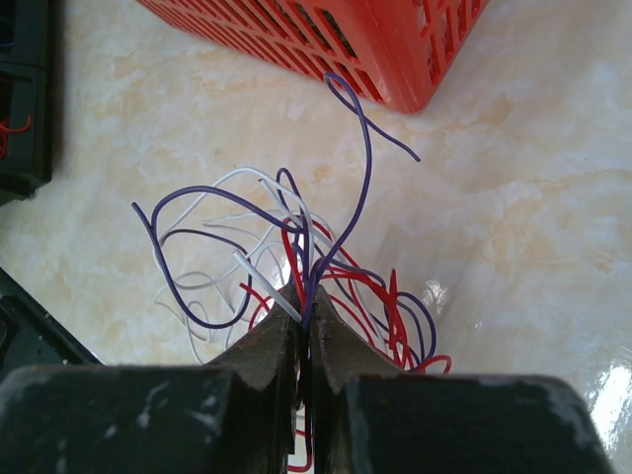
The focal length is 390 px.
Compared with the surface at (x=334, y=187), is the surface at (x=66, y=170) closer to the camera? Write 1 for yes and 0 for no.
0
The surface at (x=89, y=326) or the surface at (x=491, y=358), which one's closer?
surface at (x=491, y=358)
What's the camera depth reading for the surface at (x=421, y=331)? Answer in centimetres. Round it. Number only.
22
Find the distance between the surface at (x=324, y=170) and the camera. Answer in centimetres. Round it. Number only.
26
